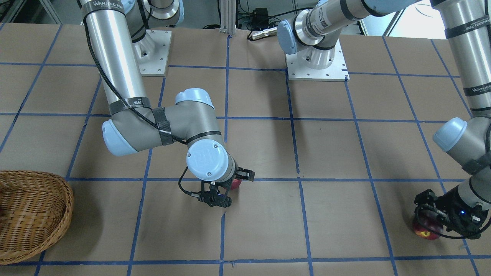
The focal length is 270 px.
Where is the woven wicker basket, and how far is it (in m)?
(36, 207), 0.767 m
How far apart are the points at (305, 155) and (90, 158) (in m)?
0.710
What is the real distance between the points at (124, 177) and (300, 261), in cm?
58.4
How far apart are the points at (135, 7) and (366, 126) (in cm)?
91.3
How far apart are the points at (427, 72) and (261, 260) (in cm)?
104.2
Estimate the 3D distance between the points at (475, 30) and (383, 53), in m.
0.616
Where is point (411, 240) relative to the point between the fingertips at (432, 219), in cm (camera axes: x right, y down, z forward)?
-5.4, 6.7, 1.1
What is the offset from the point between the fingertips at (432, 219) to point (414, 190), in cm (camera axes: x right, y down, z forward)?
0.3, -6.6, 8.6
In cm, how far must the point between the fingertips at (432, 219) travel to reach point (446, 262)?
12.2
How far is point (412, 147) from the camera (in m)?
0.946
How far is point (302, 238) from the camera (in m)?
0.774
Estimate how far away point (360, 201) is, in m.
0.836
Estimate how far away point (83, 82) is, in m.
1.028
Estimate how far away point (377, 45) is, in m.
1.210
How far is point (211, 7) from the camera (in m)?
2.321
